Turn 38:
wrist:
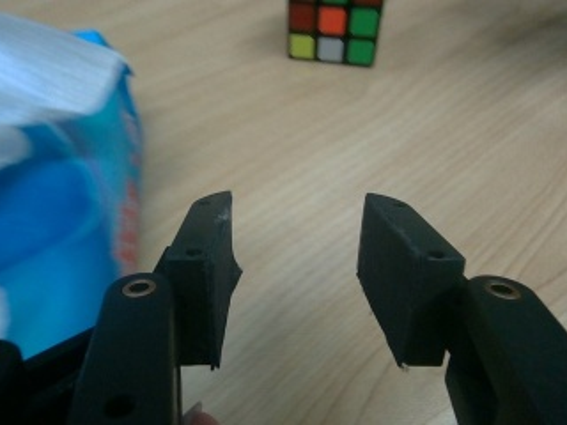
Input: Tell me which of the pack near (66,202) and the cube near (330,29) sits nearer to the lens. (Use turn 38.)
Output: The pack.
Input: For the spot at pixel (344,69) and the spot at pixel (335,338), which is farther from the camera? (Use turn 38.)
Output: The spot at pixel (344,69).
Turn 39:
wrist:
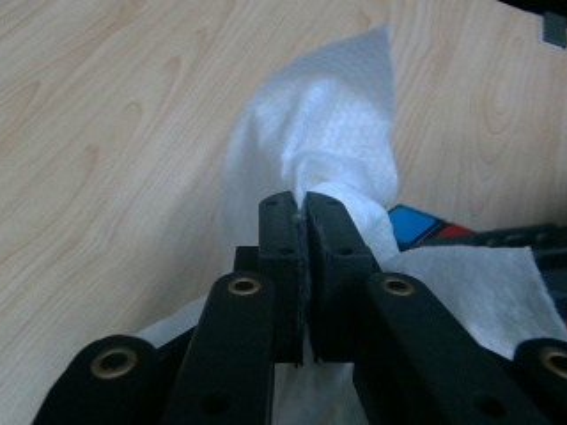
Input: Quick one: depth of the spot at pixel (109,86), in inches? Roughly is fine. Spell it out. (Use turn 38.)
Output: Six inches.
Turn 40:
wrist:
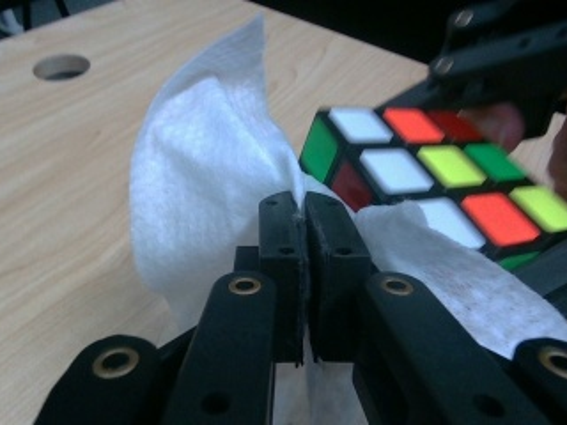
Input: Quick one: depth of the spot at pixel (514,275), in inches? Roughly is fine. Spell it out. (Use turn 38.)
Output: Six inches.
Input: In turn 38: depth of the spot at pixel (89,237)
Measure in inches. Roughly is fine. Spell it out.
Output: Five inches.
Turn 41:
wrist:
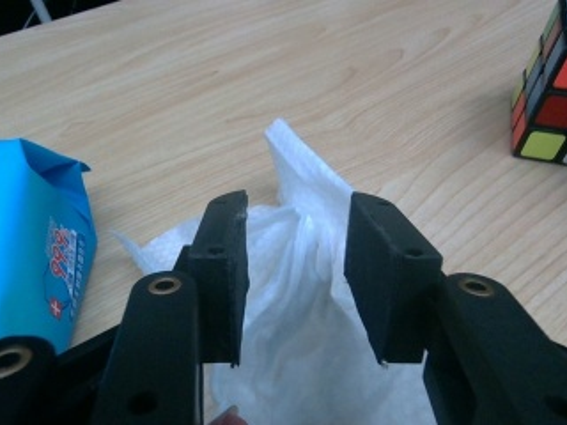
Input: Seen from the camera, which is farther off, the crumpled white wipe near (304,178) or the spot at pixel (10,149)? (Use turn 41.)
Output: The crumpled white wipe near (304,178).
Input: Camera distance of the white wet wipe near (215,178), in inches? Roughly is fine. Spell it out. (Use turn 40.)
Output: Four inches.
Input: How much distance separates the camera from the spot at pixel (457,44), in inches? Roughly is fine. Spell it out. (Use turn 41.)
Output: Eleven inches.
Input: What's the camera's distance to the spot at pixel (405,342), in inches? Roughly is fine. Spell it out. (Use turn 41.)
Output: Three inches.
